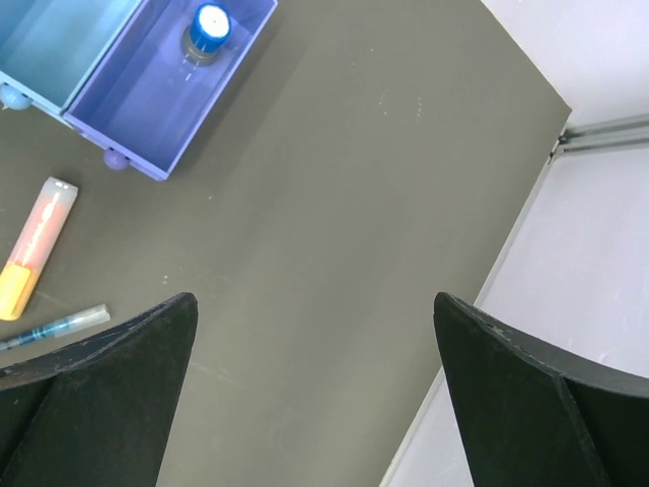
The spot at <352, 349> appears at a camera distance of 45.2 centimeters.
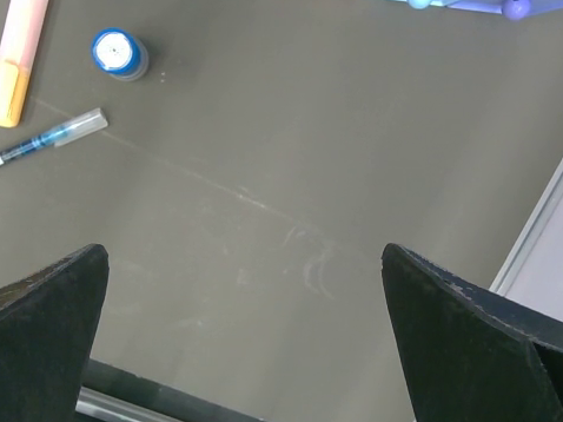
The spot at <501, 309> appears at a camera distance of 9.5 centimeters.
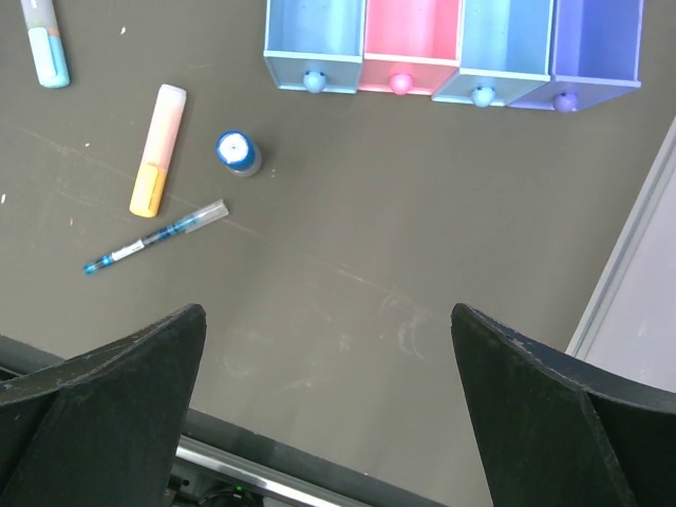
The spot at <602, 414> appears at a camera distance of 6.6 centimeters.
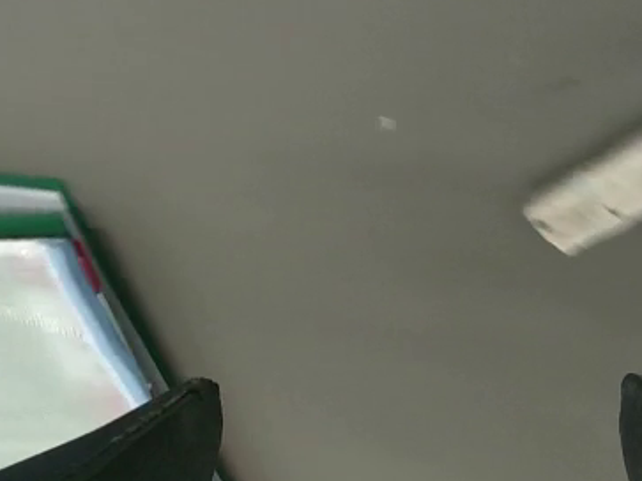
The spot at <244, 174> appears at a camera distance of 29.4 centimeters.
